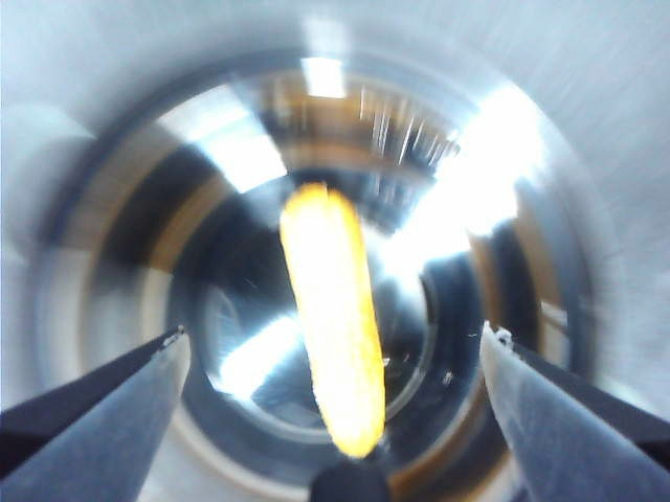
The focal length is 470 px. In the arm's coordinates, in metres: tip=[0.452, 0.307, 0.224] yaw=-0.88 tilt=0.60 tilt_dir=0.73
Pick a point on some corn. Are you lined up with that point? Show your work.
Corn: pixel (332, 319)
Spot straight below the gripper: (346, 347)
Gap right in the picture: about -0.007 m
Gap up in the picture: about 0.014 m
Picture right, in the arm's axes = (cos(yaw), sin(yaw)) = (cos(-0.88), sin(-0.88)) = (0.637, -0.771)
Picture up, in the arm's axes = (-sin(yaw), cos(yaw)) = (0.771, 0.637)
Move = gap right * picture right + gap up * picture up = -0.007 * (0.637, -0.771) + 0.014 * (0.771, 0.637) = (0.006, 0.014) m
Target = tip + move = (0.452, 0.307) + (0.006, 0.014) = (0.458, 0.321) m
Length of the move = sqrt(0.006^2 + 0.014^2) = 0.015 m
Lined up (within 0.02 m)? 0.015 < 0.02, so yes
